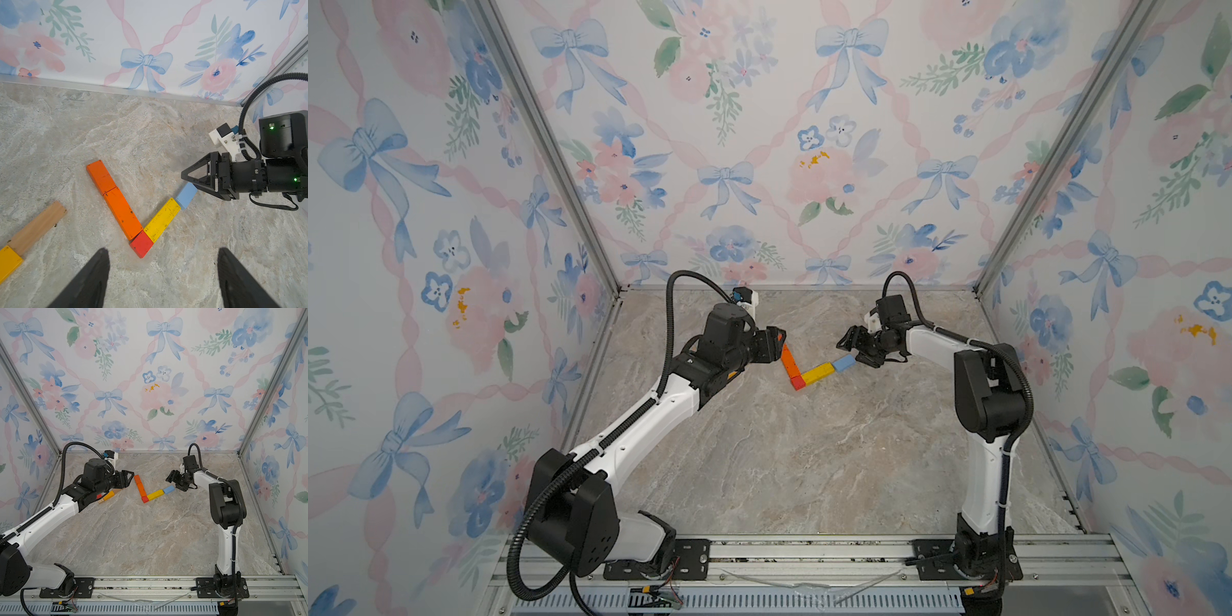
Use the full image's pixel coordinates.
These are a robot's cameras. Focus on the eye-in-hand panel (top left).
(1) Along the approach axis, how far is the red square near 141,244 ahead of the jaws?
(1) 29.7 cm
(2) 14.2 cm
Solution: 2
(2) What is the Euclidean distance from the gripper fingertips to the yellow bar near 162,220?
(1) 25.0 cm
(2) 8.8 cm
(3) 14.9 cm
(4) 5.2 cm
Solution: 1
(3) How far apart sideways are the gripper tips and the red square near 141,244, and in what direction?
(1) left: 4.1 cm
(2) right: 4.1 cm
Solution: 1
